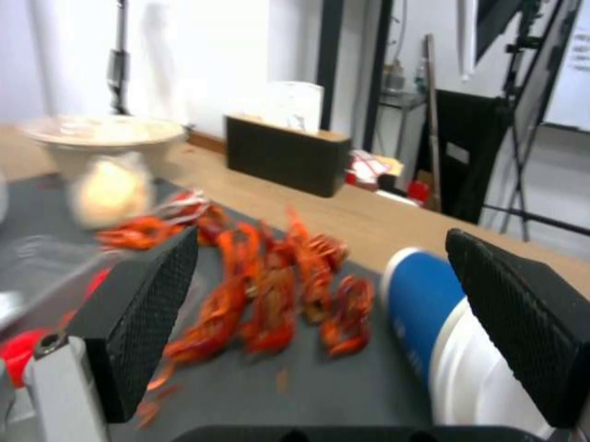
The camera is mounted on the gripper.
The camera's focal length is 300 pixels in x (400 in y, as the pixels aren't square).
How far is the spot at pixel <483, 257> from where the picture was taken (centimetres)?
9.9 cm
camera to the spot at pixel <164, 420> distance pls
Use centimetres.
18.6 cm
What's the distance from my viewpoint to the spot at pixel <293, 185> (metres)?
0.544 m
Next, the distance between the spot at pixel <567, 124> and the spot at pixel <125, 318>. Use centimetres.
240.8 cm
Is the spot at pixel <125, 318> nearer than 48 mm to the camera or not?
no
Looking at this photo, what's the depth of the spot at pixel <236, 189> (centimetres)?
51.4 cm
